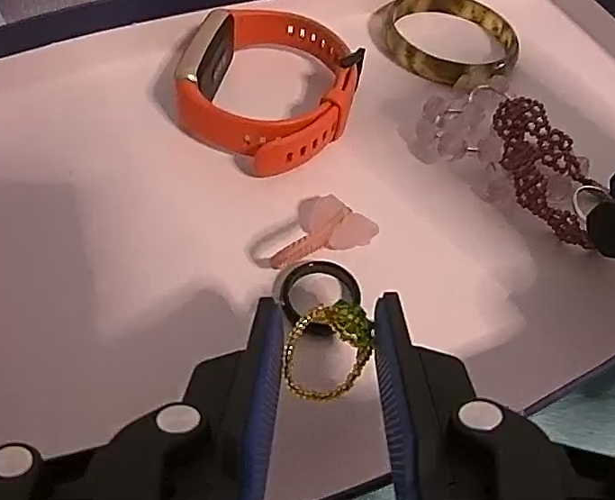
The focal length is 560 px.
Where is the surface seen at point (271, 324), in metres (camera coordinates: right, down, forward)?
(-0.007, 0.015, 0.110)

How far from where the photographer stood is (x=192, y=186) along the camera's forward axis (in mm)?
175

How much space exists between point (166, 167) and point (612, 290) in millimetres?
154

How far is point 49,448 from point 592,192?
18.2cm

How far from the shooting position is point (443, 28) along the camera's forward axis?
0.768 ft

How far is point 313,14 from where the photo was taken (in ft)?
0.726

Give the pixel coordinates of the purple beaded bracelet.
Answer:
[538, 156]

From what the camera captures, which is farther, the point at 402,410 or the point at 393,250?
the point at 393,250

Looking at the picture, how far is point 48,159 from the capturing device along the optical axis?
177 mm

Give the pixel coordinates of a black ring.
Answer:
(312, 297)

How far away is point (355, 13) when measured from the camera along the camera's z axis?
0.747ft

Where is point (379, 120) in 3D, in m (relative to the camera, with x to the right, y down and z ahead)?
(0.026, -0.047, 0.197)

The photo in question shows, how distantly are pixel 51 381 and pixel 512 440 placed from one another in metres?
0.116

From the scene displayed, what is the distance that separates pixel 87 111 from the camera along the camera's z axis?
0.627 feet

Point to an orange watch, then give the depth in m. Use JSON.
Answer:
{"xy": [263, 90], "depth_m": 0.202}

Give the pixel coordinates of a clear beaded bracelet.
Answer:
(453, 124)

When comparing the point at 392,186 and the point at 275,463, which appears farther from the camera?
the point at 392,186

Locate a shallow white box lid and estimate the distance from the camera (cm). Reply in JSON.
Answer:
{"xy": [50, 166], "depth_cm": 17.6}

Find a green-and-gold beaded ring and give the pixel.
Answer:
[326,351]

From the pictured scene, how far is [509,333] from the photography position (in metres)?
0.154

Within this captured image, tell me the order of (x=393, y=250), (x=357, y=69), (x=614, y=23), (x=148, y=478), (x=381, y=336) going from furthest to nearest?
(x=614, y=23), (x=357, y=69), (x=393, y=250), (x=381, y=336), (x=148, y=478)

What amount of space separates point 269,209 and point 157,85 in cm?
7.3

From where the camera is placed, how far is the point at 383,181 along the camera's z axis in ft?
0.596
